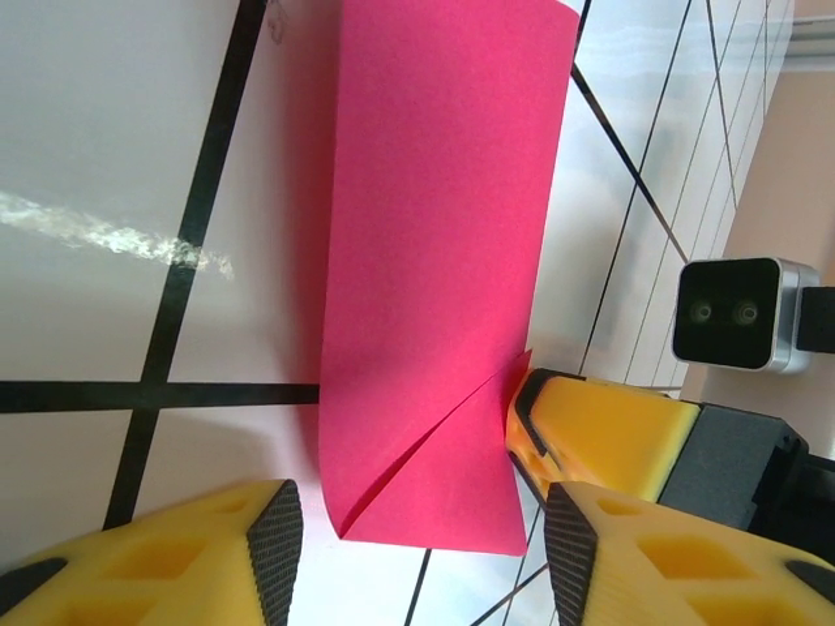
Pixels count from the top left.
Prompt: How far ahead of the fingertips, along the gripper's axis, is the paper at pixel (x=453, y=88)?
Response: It's 44 mm.

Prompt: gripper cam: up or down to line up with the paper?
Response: Move up in the image.

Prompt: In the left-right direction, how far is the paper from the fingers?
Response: Maybe 6 mm to the right.

